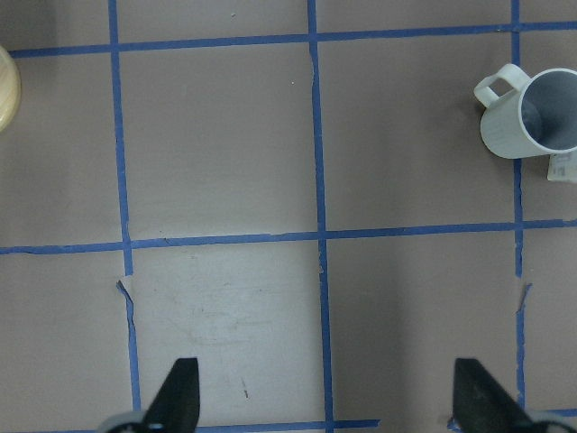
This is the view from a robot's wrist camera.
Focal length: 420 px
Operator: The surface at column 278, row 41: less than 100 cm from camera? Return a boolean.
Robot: true
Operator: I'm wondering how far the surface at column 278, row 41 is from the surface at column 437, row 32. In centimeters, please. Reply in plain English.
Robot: The direct distance between the surface at column 437, row 32 and the surface at column 278, row 41 works out to 19.2 cm.
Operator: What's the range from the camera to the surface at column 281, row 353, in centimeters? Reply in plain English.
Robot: In camera coordinates, the surface at column 281, row 353 has a depth of 52.0 cm.
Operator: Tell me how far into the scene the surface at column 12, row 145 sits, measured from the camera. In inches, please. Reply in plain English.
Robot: From the viewpoint of this photo, the surface at column 12, row 145 is 20.1 in away.
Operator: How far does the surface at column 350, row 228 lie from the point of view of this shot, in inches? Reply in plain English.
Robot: From the viewpoint of this photo, the surface at column 350, row 228 is 20.2 in away.
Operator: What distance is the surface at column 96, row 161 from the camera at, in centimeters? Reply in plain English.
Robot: The depth of the surface at column 96, row 161 is 51.2 cm.
